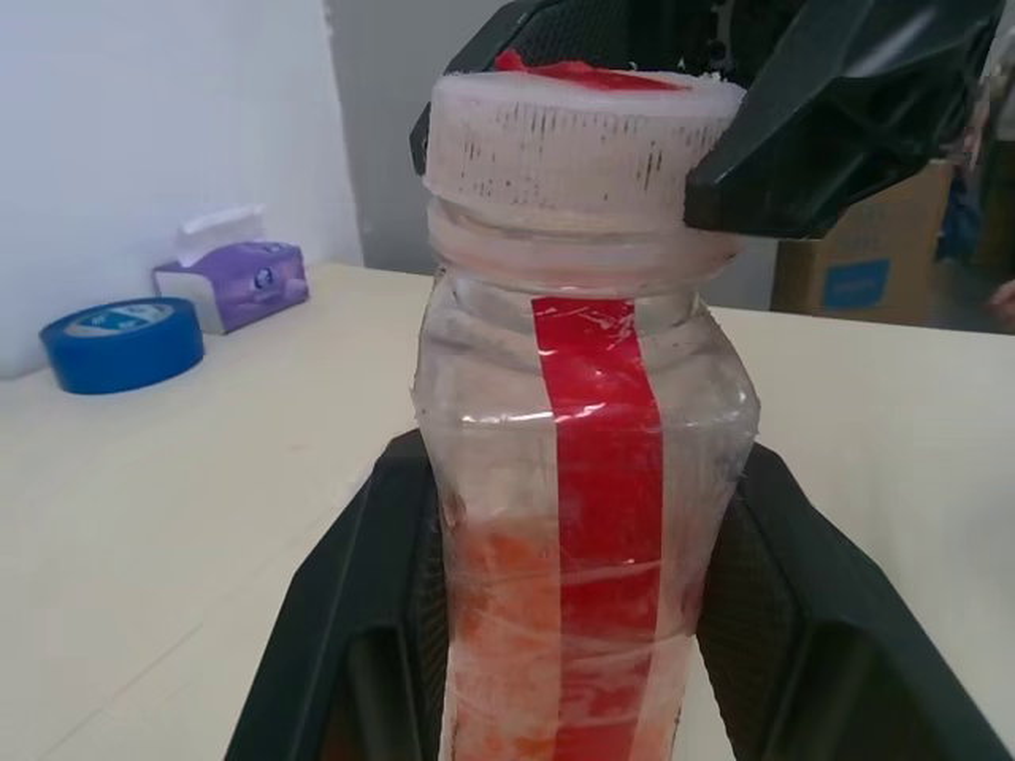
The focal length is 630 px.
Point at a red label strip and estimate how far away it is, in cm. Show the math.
Pixel: (605, 405)
Endpoints: (558, 530), (661, 526)
Span in pixels = √((661 - 558)² + (530 - 526)²) = 103 px
Actual span ≈ 1.1 cm
Depth = focal length × actual span / span in pixels = 630 × 1.1 / 103 = 6.7 cm
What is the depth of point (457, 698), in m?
0.081
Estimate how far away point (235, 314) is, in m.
0.620
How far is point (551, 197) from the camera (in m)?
0.061
